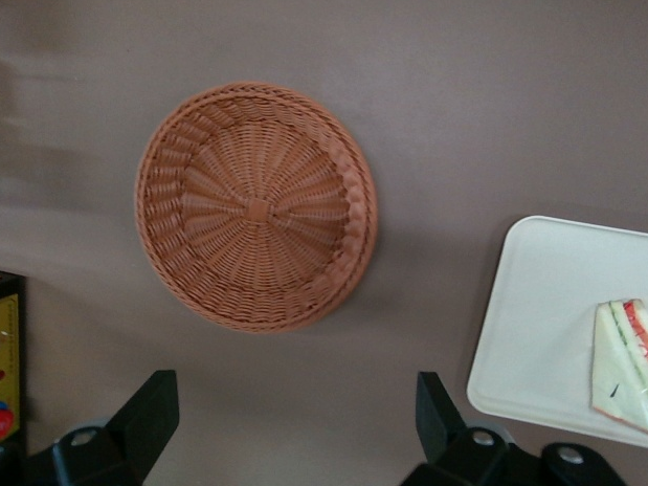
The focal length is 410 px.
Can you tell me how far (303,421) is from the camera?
0.58 m

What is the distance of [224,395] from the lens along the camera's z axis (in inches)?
23.39

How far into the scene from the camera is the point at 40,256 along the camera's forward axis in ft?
1.96

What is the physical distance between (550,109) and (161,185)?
0.47 m

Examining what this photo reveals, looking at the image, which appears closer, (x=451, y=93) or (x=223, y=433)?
(x=451, y=93)

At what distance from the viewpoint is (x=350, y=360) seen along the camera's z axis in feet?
1.81

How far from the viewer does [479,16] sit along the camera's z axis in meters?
0.45

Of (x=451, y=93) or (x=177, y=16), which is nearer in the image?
(x=451, y=93)

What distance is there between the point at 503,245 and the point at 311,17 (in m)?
0.35

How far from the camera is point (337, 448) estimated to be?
1.909ft

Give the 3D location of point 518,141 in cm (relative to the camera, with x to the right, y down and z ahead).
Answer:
(22.5, -11.6, 46.4)

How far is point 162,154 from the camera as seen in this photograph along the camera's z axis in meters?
0.49

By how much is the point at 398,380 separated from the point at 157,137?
0.43 metres

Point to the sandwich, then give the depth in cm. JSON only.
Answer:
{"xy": [626, 362], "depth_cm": 44.5}

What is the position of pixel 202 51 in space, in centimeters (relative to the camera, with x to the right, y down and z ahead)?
(-14.9, -23.5, 50.2)

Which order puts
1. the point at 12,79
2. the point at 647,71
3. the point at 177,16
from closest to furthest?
the point at 647,71 → the point at 177,16 → the point at 12,79

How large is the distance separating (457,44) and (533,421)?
0.48m

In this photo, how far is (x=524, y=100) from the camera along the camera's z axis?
1.491 feet
